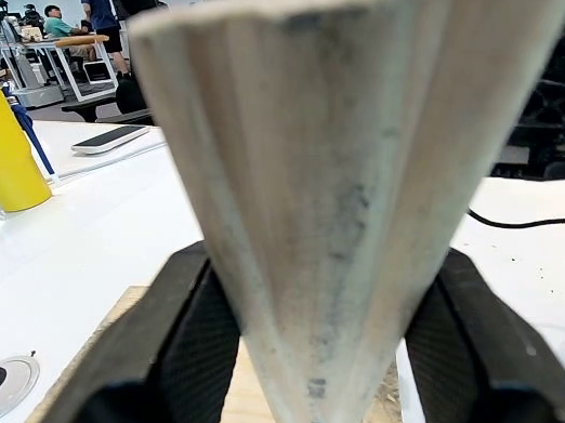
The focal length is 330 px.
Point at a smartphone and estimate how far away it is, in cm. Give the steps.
Position in the image: (107, 141)
Edge pixels: (79, 152), (145, 126)
Apparent span = √((145 − 79)² + (152 − 126)²) = 71 px
Actual span ≈ 13.7 cm
Depth = focal length × actual span ÷ apparent span = 330 × 13.7 ÷ 71 = 63.7 cm
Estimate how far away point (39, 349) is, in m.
0.255
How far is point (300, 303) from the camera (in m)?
0.066
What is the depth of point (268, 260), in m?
0.060
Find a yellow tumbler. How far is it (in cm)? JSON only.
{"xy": [5, 168], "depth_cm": 42.4}
